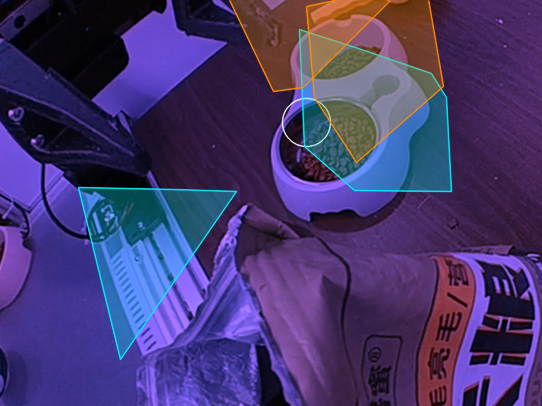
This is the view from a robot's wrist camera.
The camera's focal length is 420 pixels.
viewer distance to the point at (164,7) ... 21.4 centimeters
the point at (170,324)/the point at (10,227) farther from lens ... The point at (10,227)
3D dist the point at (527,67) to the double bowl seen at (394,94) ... 18.9 centimeters
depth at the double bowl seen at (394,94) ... 45.0 centimeters
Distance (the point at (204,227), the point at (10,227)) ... 46.1 centimeters
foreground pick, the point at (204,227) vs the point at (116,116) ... The point at (204,227)
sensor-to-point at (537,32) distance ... 46.5 centimeters
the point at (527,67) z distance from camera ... 44.7 centimeters
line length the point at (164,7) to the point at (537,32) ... 50.1 centimeters
